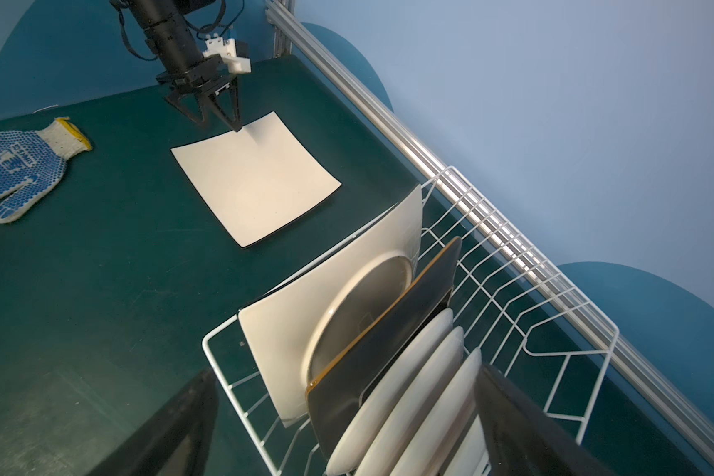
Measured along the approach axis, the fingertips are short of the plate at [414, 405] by 74 mm.
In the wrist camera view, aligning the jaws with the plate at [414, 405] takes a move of 61 mm to the right and 135 mm down.
